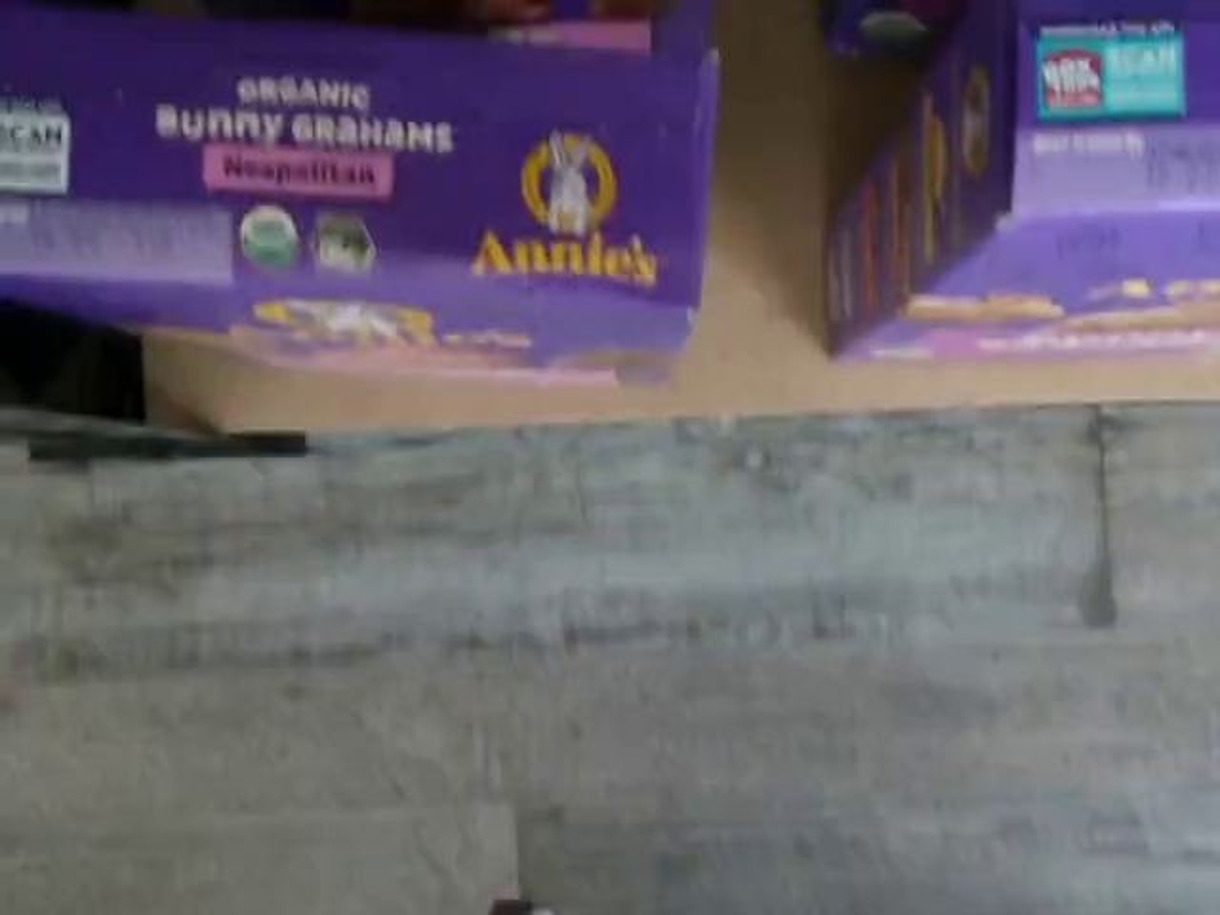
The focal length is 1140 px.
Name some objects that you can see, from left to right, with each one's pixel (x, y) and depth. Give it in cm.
purple cracker box: [355, 199], 19.4 cm
brown cardboard box: [797, 126], 39.4 cm
purple cracker box: [1051, 189], 19.5 cm

